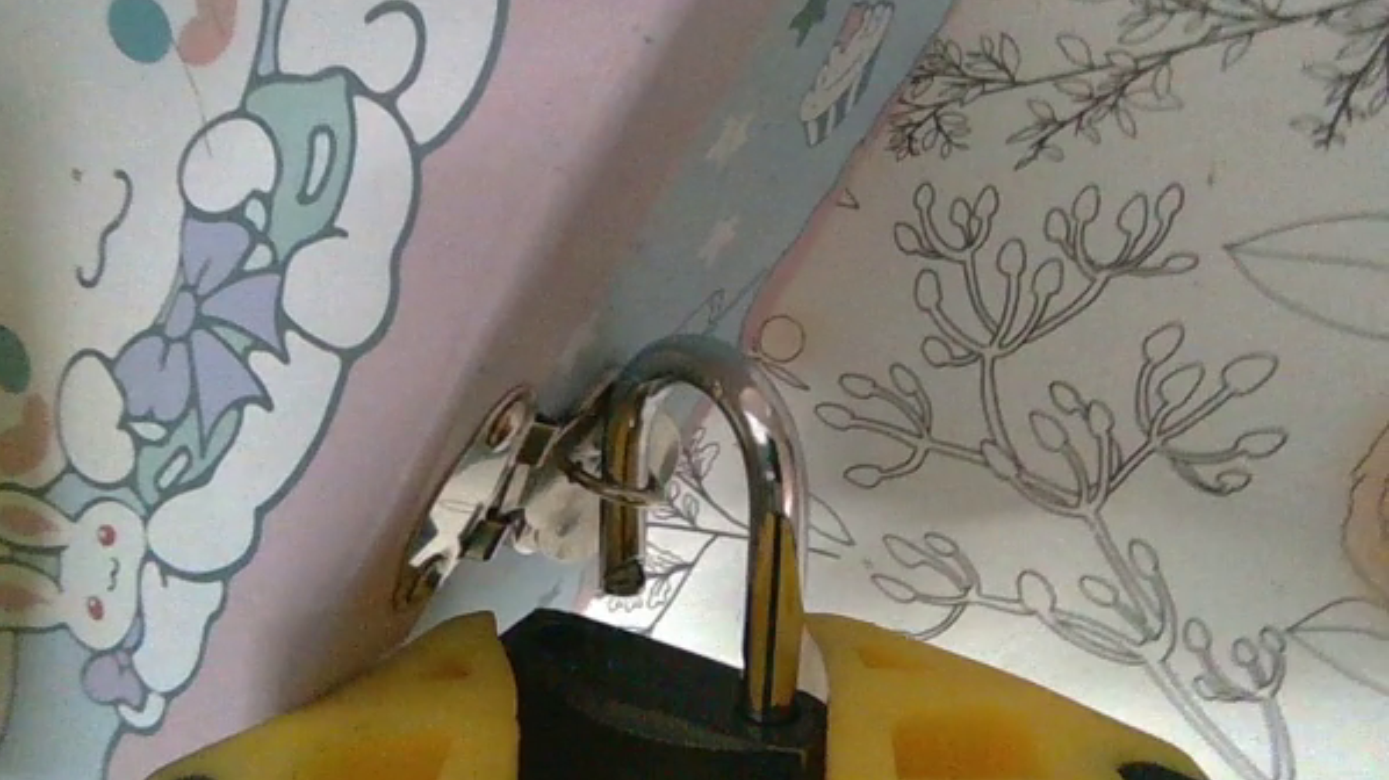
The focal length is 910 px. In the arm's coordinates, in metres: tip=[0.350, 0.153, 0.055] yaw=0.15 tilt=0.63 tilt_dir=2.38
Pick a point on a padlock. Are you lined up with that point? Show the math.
Padlock: pixel (674, 764)
Spot straight below the gripper: (664, 669)
Offset right in the image ≈ 0.010 m
Offset up in the image ≈ 0.000 m
Image right, in the arm's axes = (cos(yaw), sin(yaw)) = (cos(0.15), sin(0.15)) = (0.989, 0.149)
Image up, in the arm's axes = (-sin(yaw), cos(yaw)) = (-0.149, 0.989)
Move = offset right * image right + offset up * image up = 0.010 * (0.989, 0.149) + 0.000 * (-0.149, 0.989) = (0.010, 0.001) m
New position = tip + move = (0.350, 0.153) + (0.010, 0.001) = (0.360, 0.154) m
Length of the move = sqrt(0.010^2 + 0.001^2) = 0.010 m
Lined up (within 0.02 m)? 0.010 < 0.02, so yes
